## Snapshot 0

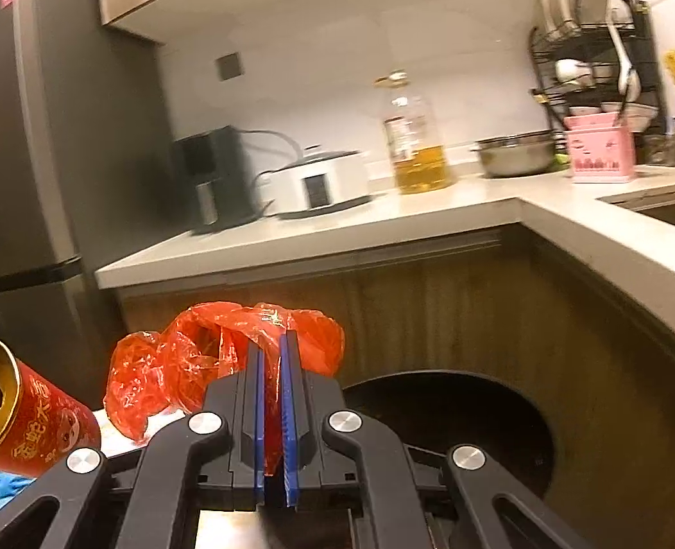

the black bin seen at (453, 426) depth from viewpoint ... 35.3 cm
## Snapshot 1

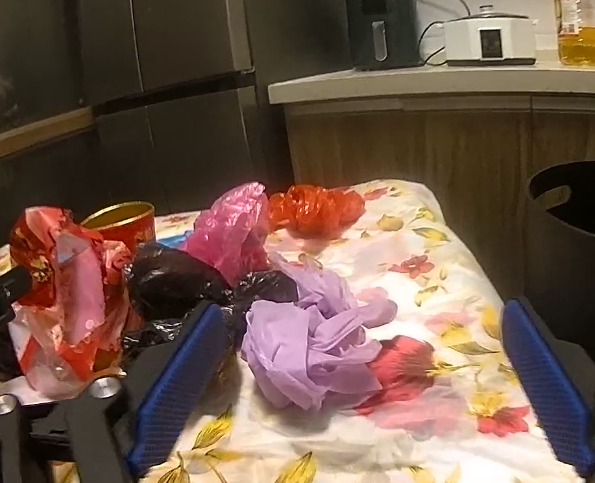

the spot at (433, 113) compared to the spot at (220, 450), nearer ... the spot at (220, 450)
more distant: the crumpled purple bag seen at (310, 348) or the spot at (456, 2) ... the spot at (456, 2)
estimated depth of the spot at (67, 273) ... 26.4 cm
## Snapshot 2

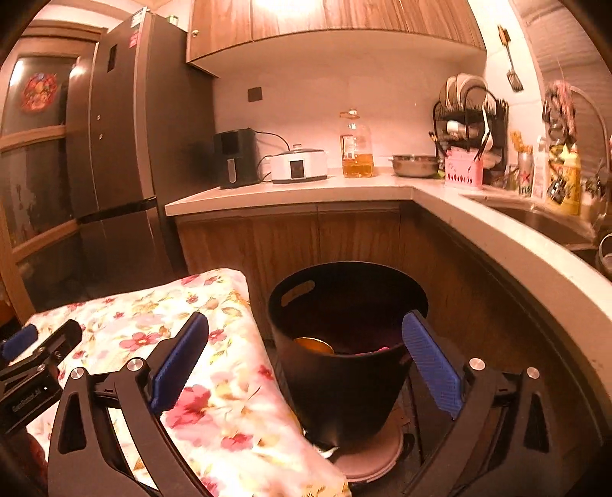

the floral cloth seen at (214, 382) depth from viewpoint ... 26.6 cm
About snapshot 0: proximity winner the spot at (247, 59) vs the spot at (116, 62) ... the spot at (116, 62)
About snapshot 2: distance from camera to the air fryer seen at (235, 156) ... 108.3 cm
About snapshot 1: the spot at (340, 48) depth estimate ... 129.2 cm
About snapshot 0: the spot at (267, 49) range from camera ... 118.9 cm
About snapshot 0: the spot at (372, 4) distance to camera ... 109.6 cm
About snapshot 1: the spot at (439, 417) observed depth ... 20.9 cm
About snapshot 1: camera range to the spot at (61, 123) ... 119.7 cm
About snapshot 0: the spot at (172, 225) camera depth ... 124.4 cm
